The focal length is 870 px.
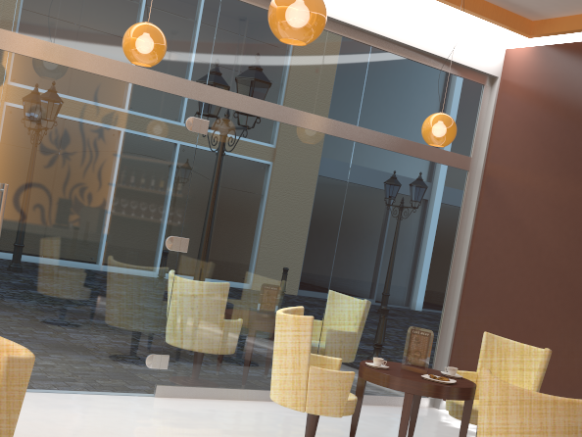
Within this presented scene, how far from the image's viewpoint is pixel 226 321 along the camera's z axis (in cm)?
756

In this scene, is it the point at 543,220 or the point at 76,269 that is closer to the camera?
the point at 76,269

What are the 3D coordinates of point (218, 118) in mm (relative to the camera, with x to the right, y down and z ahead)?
(-615, -842, 7344)

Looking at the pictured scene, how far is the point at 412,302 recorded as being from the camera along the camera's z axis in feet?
28.8

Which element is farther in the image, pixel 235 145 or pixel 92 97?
pixel 235 145

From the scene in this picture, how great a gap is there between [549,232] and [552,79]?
4.94 feet

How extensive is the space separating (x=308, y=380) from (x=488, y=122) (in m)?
4.27

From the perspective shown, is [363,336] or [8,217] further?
[363,336]

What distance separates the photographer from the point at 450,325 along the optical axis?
9086 mm

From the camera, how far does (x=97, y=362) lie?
6902 millimetres

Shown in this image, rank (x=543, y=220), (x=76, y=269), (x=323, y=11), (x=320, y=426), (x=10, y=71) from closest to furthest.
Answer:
(x=323, y=11) < (x=10, y=71) < (x=76, y=269) < (x=320, y=426) < (x=543, y=220)

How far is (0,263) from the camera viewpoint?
640cm

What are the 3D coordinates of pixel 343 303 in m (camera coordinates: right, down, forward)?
(0.50, 0.81, 8.29)

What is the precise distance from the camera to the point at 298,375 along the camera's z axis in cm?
594

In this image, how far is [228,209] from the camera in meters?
7.48

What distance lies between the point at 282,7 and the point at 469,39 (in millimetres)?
4912

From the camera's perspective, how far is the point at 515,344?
713cm

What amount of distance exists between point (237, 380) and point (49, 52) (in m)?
3.21

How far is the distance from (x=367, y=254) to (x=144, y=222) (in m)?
2.39

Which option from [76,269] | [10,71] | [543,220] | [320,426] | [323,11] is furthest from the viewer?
[543,220]

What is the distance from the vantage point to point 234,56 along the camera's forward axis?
291 inches

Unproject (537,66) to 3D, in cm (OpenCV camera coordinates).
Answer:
(244, -150, 873)

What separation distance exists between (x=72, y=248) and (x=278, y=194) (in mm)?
1949
